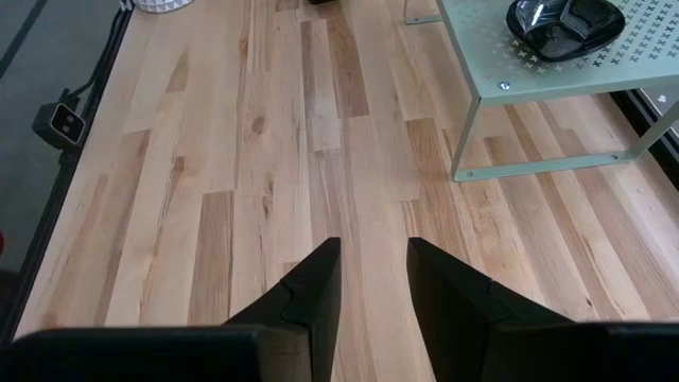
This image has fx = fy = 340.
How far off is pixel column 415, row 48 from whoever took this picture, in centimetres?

About 52.3cm.

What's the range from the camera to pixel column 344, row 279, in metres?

About 0.353m.

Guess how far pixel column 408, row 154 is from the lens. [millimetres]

About 425mm.

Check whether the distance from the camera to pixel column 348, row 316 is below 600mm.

Yes.

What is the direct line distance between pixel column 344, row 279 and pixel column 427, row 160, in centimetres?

About 17.5cm.

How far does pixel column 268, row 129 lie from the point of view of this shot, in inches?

About 18.2in.

